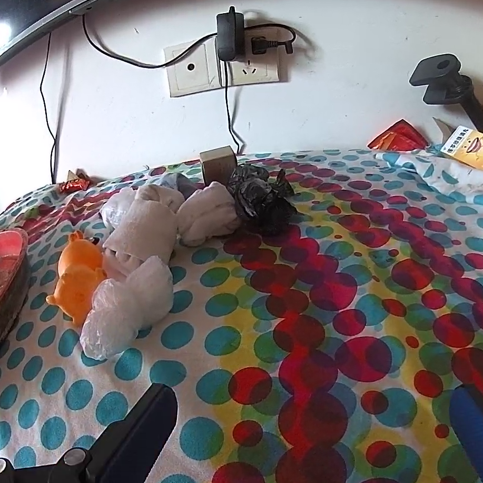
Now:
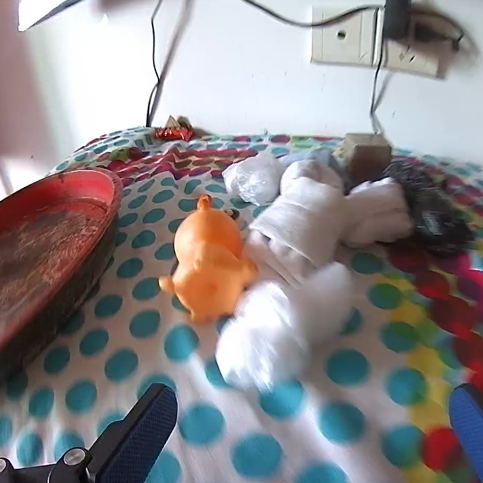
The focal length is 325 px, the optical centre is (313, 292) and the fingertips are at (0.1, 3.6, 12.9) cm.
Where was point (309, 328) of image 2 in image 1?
[137, 308]
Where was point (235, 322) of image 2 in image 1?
[89, 314]
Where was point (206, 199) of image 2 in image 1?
[74, 234]
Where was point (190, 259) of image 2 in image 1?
[61, 277]
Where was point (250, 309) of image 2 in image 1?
[95, 303]
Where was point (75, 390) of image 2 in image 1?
[4, 393]
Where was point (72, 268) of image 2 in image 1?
out of view
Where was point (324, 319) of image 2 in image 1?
[147, 299]
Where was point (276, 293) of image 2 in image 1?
[109, 286]
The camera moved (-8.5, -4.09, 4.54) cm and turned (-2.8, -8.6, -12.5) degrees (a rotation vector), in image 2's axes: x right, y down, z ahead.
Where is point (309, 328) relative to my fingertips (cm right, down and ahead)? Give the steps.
Same point in image 1: (137, 308)
Lens distortion: too large to triangulate
Estimated depth ≈ 15.8 cm
Right of the camera = (x − centre x) × depth ÷ focal length = (309 − 313) × 15.8 ÷ 325 = -0.2 cm
Down from the camera = (y − centre y) × depth ÷ focal length = (328 − 292) × 15.8 ÷ 325 = 1.8 cm
From the fingertips = (right, down, depth) − fingertips = (-0.2, 1.8, 15.8) − (0.1, 3.6, 12.9) = (-0.3, -1.8, 2.9) cm
Between the fingers? no
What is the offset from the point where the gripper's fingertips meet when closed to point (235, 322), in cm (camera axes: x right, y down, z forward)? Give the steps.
Same point in image 1: (89, 314)
Lens distortion: too large to triangulate
Estimated depth ≈ 16.2 cm
Right of the camera = (x − centre x) × depth ÷ focal length = (235 − 313) × 16.2 ÷ 325 = -3.9 cm
Down from the camera = (y − centre y) × depth ÷ focal length = (322 − 292) × 16.2 ÷ 325 = 1.5 cm
From the fingertips = (right, down, depth) − fingertips = (-3.9, 1.5, 16.2) − (0.1, 3.6, 12.9) = (-4.0, -2.1, 3.3) cm
Between the fingers? no
